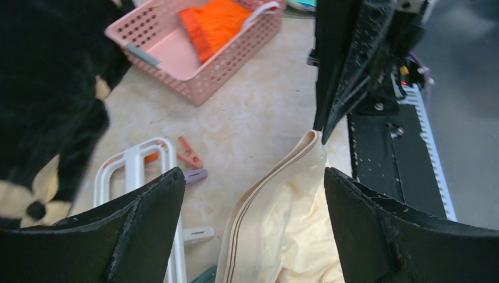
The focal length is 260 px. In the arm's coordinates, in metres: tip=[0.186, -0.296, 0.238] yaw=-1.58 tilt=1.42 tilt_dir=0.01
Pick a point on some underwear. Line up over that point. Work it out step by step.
Underwear: at (278, 242)
Where the gripper would land: (267, 229)
Offset right in the picture ≈ 0.010 m
Offset up in the picture ≈ -0.010 m
Picture right, in the arm's axes = (cos(yaw), sin(yaw)) = (cos(-1.58), sin(-1.58)) = (-0.009, -1.000)
Picture up, in the arm's axes = (-sin(yaw), cos(yaw)) = (1.000, -0.009)
Move = offset right * picture right + offset up * picture up = 0.010 * (-0.009, -1.000) + (-0.010) * (1.000, -0.009) = (-0.010, -0.010) m
Goal = tip + move = (0.186, -0.296) + (-0.010, -0.010) = (0.176, -0.306) m
Length of the move = sqrt((-0.010)^2 + (-0.010)^2) = 0.014 m
Lined up to begin with (within 0.02 m)? 0.014 < 0.02, so yes
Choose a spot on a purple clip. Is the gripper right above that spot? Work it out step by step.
Purple clip: at (195, 175)
Where the gripper would land: (267, 229)
Offset right in the picture ≈ -0.108 m
Offset up in the picture ≈ 0.091 m
Picture right, in the arm's axes = (cos(yaw), sin(yaw)) = (cos(-1.58), sin(-1.58)) = (-0.009, -1.000)
Picture up, in the arm's axes = (-sin(yaw), cos(yaw)) = (1.000, -0.009)
Move = offset right * picture right + offset up * picture up = -0.108 * (-0.009, -1.000) + 0.091 * (1.000, -0.009) = (0.092, 0.107) m
Goal = tip + move = (0.186, -0.296) + (0.092, 0.107) = (0.278, -0.189) m
Length of the move = sqrt(0.092^2 + 0.107^2) = 0.141 m
Lined up (within 0.02 m)? 0.141 >= 0.02, so no
